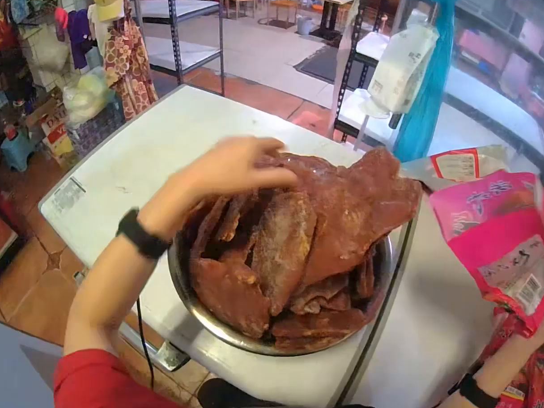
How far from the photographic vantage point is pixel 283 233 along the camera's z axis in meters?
0.336

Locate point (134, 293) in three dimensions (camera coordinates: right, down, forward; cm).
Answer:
(-14.1, 9.2, 24.7)

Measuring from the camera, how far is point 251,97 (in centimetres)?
231.1

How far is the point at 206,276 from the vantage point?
343mm

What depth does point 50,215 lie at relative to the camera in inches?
22.75

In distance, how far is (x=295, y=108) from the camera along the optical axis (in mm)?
2266

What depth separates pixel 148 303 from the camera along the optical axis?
18.60 inches

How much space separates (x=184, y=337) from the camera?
1.444 feet

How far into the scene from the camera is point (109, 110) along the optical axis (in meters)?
1.554

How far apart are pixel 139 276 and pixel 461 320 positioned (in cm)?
64.8

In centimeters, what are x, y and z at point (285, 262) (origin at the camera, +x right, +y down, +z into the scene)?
(1.7, 6.9, 32.2)

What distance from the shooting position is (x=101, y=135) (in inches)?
62.33

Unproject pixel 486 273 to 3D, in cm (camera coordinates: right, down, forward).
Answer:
(22.8, 7.3, 22.0)

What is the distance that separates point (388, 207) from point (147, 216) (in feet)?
0.908
